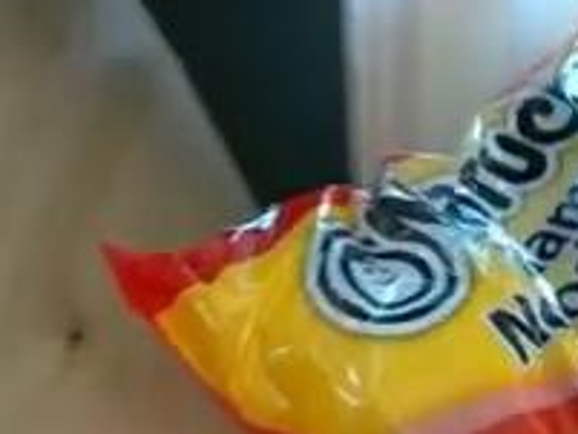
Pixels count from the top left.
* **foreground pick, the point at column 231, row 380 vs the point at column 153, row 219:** The point at column 231, row 380
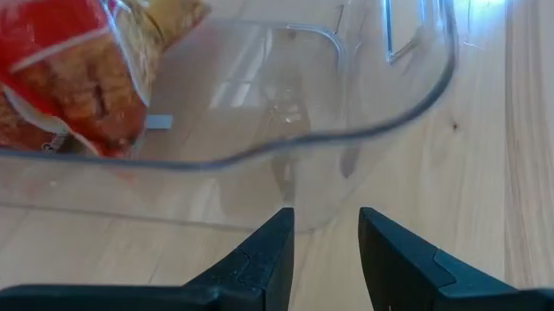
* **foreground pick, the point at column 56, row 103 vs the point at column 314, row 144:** The point at column 56, row 103
